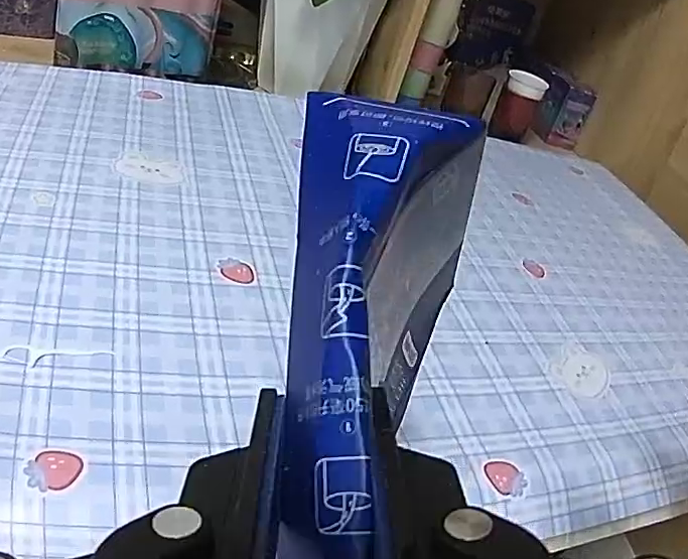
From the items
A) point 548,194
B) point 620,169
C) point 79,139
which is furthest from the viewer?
point 620,169

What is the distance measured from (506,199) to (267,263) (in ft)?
1.148

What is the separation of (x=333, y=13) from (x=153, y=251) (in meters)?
0.442

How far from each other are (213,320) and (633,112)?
0.818m

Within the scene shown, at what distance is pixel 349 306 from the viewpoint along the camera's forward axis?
113 millimetres

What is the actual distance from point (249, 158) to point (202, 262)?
185mm

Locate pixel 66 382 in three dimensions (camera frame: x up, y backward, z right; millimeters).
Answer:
(-59, -320, -154)

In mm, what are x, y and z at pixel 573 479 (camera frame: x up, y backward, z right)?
(-134, -377, 153)

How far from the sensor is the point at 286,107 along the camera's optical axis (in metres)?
0.734

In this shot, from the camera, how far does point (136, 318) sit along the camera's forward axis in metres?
0.377

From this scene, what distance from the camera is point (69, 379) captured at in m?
0.322

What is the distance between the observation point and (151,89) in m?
0.661

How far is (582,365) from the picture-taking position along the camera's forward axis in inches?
18.99

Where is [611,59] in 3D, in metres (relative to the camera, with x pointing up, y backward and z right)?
(0.369, -0.946, 0.464)

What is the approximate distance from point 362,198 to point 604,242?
662mm

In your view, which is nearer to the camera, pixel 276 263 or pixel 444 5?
pixel 276 263

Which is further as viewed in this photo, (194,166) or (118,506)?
(194,166)

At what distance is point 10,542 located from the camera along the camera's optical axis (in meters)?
0.243

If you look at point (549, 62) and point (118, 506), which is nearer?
point (118, 506)

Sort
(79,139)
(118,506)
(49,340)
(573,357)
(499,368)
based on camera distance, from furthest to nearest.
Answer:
(79,139)
(573,357)
(499,368)
(49,340)
(118,506)

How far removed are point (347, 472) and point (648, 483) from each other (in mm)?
387

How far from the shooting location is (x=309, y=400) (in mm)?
113

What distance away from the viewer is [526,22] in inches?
41.69
